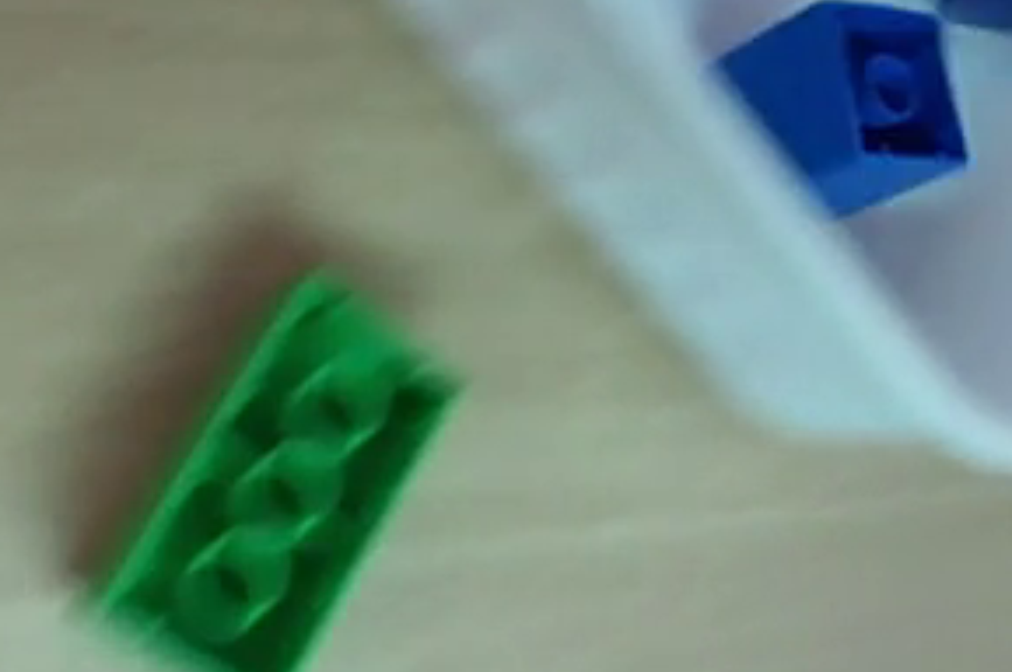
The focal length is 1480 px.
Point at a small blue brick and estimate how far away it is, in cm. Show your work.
Position in the image: (849, 78)
Endpoints: (810, 7), (903, 191)
Span in pixels = √((903 − 810)² + (191 − 7)²) = 206 px
Actual span ≈ 3.9 cm
Depth = focal length × actual span ÷ span in pixels = 1480 × 3.9 ÷ 206 = 28.0 cm
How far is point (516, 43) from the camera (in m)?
0.241
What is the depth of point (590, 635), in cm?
26.2
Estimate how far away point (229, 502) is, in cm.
20.7
